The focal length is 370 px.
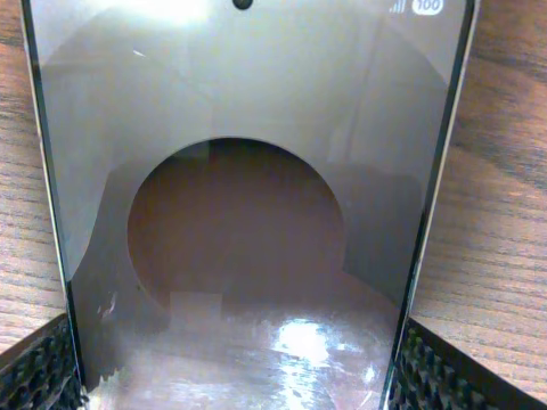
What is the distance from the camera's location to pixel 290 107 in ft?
0.228

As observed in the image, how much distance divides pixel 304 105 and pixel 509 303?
0.074 m

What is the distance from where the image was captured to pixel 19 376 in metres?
0.068

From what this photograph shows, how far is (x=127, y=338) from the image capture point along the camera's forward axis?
0.085m

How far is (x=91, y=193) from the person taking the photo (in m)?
0.073

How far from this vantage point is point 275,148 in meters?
0.072

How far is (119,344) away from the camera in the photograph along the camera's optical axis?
0.086m

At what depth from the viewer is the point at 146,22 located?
62mm

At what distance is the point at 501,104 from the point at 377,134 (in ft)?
0.095

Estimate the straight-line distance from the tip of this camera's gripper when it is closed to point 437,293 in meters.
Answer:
0.050

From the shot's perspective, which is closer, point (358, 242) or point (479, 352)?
point (358, 242)

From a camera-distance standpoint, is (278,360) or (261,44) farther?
(278,360)

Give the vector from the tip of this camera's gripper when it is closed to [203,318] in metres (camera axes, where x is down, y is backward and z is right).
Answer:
(-0.008, 0.010, -0.008)

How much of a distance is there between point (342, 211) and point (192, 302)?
3.9 centimetres

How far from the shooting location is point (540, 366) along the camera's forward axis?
105mm

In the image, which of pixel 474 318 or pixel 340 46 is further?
pixel 474 318

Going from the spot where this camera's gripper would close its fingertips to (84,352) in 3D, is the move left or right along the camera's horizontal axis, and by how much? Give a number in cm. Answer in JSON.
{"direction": "left", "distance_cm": 3.8}

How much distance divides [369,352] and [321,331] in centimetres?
1.3

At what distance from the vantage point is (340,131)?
0.236 feet

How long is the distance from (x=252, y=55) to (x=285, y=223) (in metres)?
0.034

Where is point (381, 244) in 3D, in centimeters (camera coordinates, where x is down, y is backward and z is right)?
(0.8, -8.2, 2.3)

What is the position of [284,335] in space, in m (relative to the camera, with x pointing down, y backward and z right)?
(0.031, -0.087, 0.002)

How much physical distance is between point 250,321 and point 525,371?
3.10 inches

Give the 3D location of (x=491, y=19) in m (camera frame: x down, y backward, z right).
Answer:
(-0.036, -0.074, 0.042)
